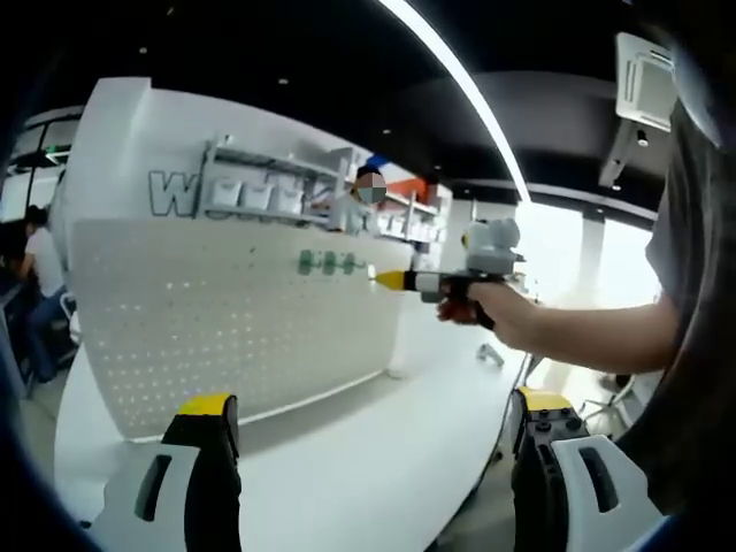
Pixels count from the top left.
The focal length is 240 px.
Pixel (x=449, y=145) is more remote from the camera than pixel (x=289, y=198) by 0.9 meters.
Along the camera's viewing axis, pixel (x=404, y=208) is 4.1 meters out.
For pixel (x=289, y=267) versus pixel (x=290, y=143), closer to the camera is pixel (x=289, y=267).
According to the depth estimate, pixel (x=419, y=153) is 3.6 meters from the camera.
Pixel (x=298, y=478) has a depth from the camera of 0.3 meters.
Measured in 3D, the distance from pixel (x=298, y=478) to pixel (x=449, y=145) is 4.0 meters.
